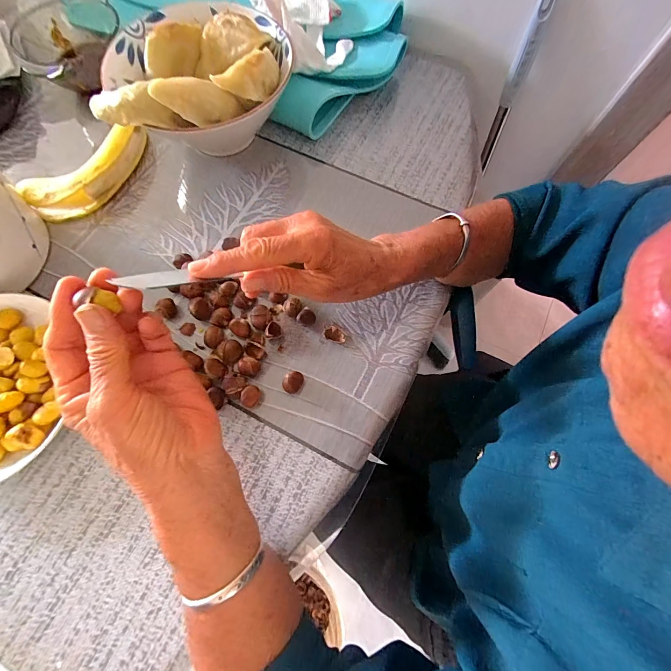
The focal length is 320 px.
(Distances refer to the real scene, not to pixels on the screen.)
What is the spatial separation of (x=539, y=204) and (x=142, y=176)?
1.507 feet

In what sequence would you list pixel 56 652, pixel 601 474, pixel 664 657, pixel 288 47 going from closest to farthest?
pixel 664 657, pixel 601 474, pixel 56 652, pixel 288 47

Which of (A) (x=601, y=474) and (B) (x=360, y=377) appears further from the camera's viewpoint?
(B) (x=360, y=377)

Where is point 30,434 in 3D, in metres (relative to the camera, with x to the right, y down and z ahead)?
(-0.258, 0.084, 0.270)

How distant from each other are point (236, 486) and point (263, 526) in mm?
70

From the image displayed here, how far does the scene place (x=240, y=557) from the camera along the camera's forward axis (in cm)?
21.9

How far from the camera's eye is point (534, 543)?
0.218 m

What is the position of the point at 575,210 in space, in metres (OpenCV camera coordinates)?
(0.226, -0.117, 0.300)

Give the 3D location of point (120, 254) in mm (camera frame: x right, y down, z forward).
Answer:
(-246, -93, 366)

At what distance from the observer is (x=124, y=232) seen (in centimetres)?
37.4

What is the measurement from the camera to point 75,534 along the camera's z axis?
10.92 inches

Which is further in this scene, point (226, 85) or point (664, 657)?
point (226, 85)

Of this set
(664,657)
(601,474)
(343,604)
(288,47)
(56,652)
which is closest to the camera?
(664,657)

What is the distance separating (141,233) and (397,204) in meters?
0.307

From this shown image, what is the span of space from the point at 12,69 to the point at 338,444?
630mm

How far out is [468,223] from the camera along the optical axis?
308mm

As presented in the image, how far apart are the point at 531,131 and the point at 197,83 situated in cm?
46.8

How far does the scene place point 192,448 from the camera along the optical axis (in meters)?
0.209

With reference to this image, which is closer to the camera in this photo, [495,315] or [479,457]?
[479,457]

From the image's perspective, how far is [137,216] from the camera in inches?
15.04

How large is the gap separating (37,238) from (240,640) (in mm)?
425

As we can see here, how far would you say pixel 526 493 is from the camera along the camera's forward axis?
0.245m

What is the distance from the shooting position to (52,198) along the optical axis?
0.359 metres
